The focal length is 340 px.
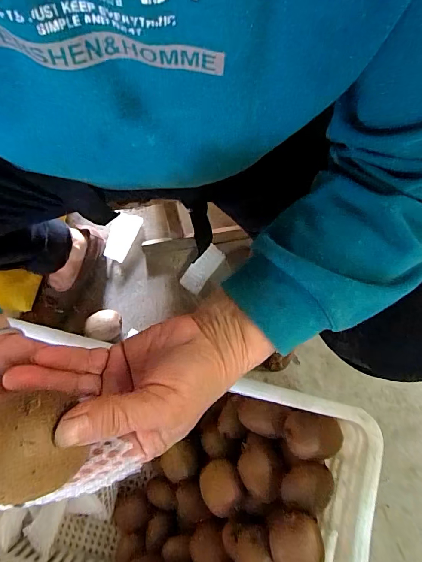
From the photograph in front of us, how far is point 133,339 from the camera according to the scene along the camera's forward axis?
9.94 inches

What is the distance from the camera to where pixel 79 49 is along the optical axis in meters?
0.165

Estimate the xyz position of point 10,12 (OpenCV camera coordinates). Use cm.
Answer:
(-8.3, -11.2, 14.3)

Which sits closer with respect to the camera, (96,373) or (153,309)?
(96,373)

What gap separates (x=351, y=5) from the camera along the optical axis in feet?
0.485

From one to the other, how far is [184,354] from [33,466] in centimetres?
9.5

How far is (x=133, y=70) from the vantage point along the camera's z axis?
181 millimetres

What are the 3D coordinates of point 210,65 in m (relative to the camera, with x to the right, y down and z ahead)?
(0.000, -0.108, 0.172)

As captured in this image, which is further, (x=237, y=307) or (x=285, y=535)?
(x=285, y=535)

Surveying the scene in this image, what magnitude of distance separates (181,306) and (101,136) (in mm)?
447

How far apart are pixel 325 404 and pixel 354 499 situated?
9.6 cm

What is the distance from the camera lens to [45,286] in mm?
615

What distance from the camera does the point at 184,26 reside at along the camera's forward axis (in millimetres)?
156

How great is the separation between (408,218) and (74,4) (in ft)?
0.709

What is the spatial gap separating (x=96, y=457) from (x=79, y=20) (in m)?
0.230

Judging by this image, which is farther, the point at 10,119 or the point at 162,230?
the point at 162,230

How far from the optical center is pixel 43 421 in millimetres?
171

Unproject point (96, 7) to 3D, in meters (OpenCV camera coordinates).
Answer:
(-0.051, -0.122, 0.153)

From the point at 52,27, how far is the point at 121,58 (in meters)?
0.034

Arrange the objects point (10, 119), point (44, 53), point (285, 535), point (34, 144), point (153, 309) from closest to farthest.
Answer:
1. point (44, 53)
2. point (10, 119)
3. point (34, 144)
4. point (285, 535)
5. point (153, 309)

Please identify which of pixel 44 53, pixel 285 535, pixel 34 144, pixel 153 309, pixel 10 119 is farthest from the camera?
pixel 153 309

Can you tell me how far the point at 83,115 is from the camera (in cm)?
20.7

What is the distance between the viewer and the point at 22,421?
0.167 m
